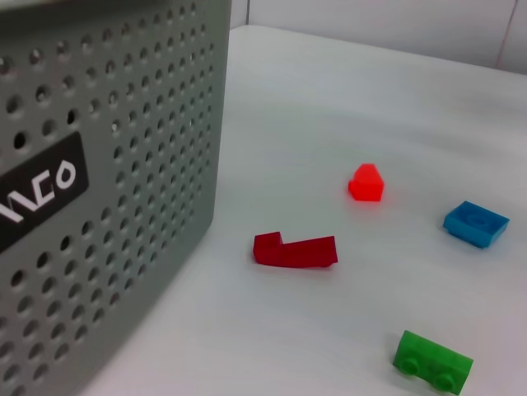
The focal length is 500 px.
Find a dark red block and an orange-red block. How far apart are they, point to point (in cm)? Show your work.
Dark red block: at (311, 253), depth ≈ 29.1 cm
Orange-red block: at (366, 186), depth ≈ 36.4 cm
Offset in the image plane ≈ 6.3 cm
Depth offset = 36.4 − 29.1 = 7.3 cm
Distance = √(offset in the image plane² + depth offset²) = √(6.3² + 7.3²) = 9.6 cm
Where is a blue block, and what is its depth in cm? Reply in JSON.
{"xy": [471, 223], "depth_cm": 33.1}
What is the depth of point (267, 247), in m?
0.292
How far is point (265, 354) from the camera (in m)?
0.237
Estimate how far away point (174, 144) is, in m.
0.223
